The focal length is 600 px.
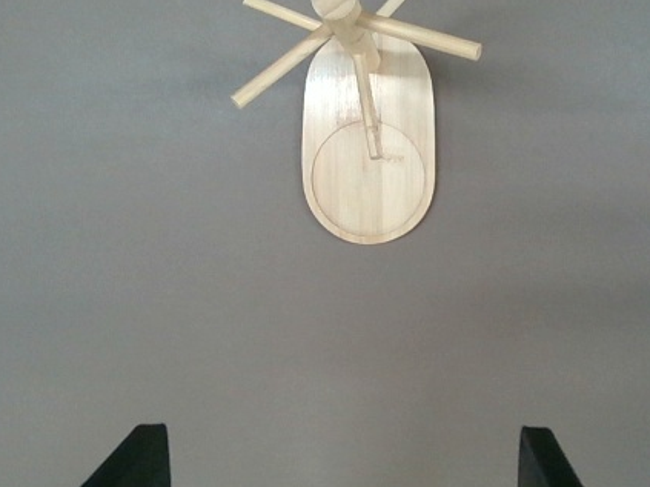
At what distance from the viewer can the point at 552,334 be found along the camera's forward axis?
0.625 m

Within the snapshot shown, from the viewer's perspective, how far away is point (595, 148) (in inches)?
23.05

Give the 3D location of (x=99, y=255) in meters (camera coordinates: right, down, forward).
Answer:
(-0.245, 0.013, 0.677)

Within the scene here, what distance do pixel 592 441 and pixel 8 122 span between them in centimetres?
72.6

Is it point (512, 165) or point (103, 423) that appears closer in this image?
point (512, 165)

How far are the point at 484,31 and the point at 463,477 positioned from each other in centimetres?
48.8

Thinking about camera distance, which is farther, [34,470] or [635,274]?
[34,470]

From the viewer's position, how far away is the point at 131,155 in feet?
2.138

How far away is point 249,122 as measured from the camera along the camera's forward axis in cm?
62.8

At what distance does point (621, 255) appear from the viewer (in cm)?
60.0

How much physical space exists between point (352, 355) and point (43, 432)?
37.7 cm

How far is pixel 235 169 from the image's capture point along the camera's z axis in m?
0.640

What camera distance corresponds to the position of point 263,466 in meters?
0.700

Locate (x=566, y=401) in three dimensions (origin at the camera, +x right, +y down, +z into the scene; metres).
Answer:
(0.267, 0.175, 0.637)

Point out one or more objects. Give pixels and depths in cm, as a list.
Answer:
- rack [364,123]: 59.7 cm

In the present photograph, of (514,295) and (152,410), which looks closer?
(514,295)

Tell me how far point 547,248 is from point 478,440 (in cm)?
23.1

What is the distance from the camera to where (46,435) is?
728 mm
